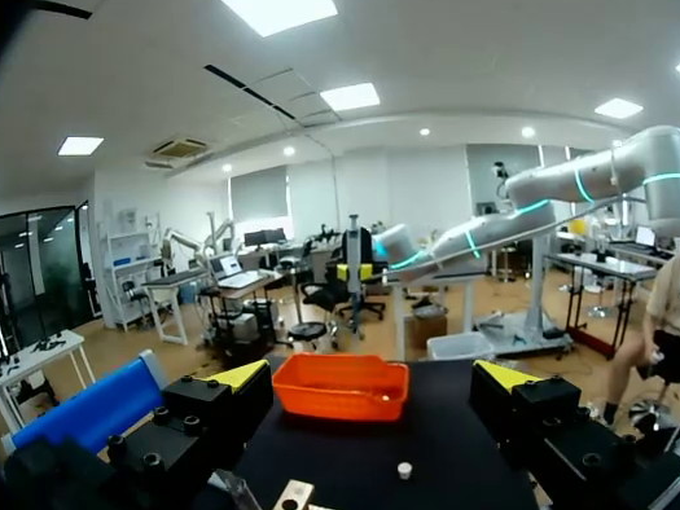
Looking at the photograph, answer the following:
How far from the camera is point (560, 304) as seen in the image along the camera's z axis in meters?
2.52

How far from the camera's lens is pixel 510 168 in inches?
178.03

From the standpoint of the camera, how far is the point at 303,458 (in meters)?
0.41

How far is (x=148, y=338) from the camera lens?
9.636ft

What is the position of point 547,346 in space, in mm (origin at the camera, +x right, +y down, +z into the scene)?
(1624, 724, 1635)

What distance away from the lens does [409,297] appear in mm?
3643

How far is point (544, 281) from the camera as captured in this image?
3472 millimetres

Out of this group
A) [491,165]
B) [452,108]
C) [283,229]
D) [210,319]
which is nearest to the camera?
[210,319]

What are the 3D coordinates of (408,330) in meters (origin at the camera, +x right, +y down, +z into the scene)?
(0.613, 0.687, 2.364)

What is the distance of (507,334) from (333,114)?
11.020 ft

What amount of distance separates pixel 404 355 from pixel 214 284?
5.681 feet

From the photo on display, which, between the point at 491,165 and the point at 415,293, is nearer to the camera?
the point at 415,293

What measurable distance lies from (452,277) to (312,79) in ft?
7.46

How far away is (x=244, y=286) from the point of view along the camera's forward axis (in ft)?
6.94

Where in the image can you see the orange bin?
[341, 387]

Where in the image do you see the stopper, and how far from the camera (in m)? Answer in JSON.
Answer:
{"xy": [404, 469], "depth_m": 0.332}

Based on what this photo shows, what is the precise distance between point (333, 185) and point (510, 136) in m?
3.60

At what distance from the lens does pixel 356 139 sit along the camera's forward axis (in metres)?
4.36
